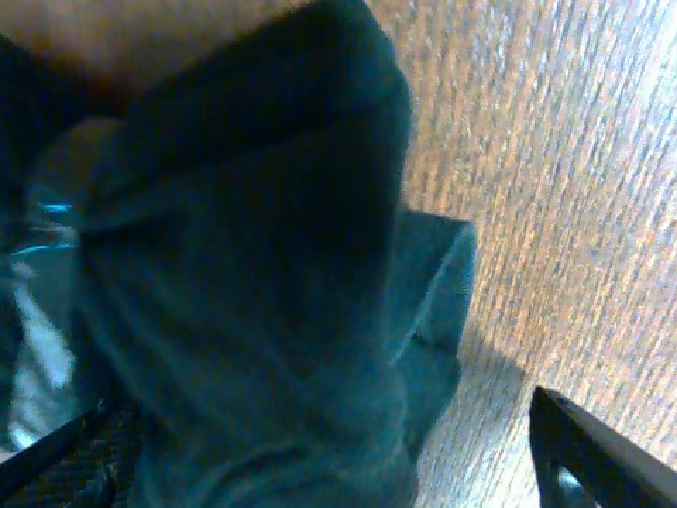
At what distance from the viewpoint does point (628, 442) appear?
7.2 centimetres

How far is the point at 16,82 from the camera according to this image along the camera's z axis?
104 millimetres

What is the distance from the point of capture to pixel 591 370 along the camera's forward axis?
0.328 ft

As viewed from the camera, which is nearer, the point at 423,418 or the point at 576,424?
the point at 576,424

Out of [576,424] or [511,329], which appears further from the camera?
[511,329]

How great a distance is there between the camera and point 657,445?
0.335 ft

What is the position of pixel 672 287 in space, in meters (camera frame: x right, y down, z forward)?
(0.063, 0.006, 0.089)

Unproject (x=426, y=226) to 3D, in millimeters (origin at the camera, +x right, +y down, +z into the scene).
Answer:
(18, -6, 93)

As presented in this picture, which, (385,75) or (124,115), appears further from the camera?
(124,115)

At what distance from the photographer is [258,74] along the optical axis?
8.0 cm

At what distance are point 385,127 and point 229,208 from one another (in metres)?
0.031

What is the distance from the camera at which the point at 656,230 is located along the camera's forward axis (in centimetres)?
8.6

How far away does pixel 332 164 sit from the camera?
0.257 ft

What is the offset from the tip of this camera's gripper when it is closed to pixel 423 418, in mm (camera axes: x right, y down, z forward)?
(25, 4, 14)

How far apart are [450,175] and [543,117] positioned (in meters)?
0.019

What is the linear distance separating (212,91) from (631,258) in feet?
0.275

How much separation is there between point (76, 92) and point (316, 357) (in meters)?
0.090

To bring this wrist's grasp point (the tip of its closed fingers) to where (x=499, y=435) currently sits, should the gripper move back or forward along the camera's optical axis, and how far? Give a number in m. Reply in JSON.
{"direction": "forward", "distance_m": 0.019}

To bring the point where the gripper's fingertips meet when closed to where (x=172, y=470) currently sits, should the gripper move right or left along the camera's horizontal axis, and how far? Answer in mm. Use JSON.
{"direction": "left", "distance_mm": 27}

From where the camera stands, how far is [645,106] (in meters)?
0.079

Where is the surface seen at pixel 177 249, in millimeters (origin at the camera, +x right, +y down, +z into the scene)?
(-29, -1, 82)

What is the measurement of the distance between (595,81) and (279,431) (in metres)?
0.082

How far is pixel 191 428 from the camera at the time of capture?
8.5 cm

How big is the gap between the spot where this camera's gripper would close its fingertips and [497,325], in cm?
4.5
